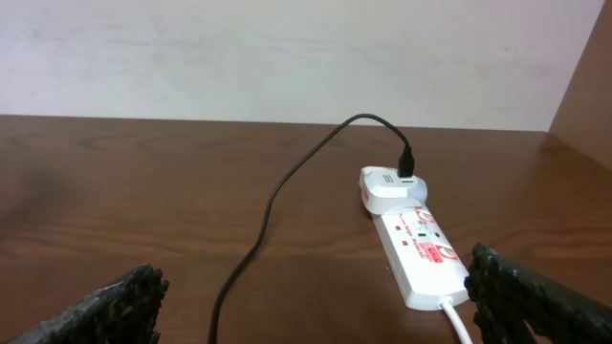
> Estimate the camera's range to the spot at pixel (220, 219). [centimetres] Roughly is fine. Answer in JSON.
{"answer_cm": 36}
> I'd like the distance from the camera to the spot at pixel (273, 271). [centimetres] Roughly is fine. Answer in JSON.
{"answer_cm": 30}
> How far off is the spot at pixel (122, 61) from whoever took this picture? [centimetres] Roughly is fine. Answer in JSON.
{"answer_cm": 55}
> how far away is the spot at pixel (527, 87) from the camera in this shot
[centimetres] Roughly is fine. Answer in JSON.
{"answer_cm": 60}
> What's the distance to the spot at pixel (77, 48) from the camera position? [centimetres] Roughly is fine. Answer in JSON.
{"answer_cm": 53}
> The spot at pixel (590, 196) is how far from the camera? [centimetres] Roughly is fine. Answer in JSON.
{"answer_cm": 45}
